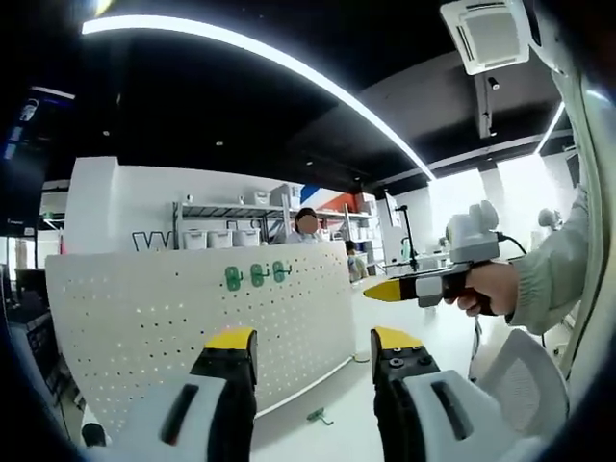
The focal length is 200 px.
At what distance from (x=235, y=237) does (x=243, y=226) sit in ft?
2.410

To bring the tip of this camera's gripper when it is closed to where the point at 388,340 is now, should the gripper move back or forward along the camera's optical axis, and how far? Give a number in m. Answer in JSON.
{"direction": "back", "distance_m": 0.036}

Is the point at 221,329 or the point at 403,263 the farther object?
the point at 403,263

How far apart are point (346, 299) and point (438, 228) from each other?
17.421 ft

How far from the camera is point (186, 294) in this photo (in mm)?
273

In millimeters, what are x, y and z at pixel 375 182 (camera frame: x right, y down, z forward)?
(1710, -1398, 5135)

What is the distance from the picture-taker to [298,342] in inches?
16.34

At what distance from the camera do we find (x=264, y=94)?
1920mm

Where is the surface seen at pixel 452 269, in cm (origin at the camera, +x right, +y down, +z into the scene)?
(16.1, 4.0, 19.0)

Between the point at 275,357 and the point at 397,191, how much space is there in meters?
6.028

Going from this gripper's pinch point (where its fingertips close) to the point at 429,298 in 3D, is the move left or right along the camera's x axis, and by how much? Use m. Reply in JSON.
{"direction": "right", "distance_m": 0.144}

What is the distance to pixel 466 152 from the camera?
11.995 ft

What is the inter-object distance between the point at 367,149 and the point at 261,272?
3.748 metres

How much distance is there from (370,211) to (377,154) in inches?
63.60

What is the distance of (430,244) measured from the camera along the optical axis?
3.617m

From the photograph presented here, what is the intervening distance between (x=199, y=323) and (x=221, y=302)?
5.7 cm

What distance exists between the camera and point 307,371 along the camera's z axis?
41.5 cm

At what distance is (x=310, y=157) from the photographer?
350.9cm

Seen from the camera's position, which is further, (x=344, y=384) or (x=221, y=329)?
(x=344, y=384)

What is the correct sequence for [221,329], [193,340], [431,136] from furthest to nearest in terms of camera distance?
[431,136] → [221,329] → [193,340]

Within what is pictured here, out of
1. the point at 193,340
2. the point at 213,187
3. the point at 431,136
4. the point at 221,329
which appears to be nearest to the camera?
the point at 193,340

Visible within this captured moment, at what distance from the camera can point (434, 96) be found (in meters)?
2.071

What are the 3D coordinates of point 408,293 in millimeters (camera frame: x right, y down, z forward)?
(115, 69, 216)

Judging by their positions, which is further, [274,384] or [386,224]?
[386,224]

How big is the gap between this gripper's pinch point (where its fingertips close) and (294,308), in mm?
321

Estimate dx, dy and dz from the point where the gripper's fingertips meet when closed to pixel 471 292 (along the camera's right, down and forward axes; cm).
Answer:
(20.3, 2.2, 6.6)

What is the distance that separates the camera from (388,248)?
5.212m
